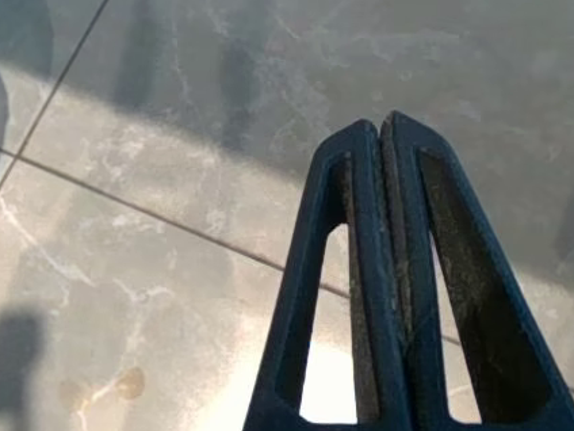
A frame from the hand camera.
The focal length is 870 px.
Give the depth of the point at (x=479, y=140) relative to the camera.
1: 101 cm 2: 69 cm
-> 2
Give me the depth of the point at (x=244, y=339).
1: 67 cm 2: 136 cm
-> 1
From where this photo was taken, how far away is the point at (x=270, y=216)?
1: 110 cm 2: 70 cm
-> 2
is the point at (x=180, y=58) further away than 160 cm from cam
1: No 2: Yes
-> 1
